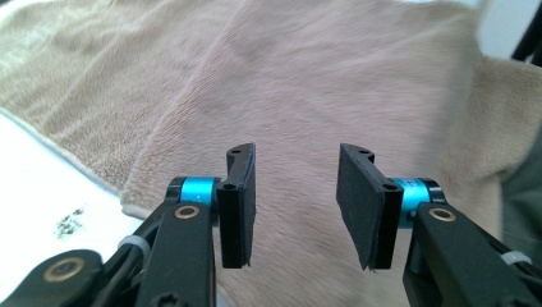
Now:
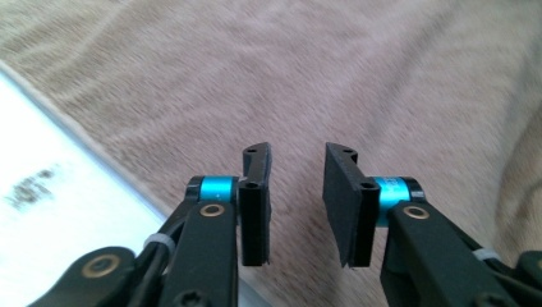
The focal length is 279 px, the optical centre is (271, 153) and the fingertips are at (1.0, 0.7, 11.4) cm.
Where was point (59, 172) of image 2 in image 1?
[87, 209]
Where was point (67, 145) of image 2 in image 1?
[84, 182]
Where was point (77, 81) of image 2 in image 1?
[68, 121]
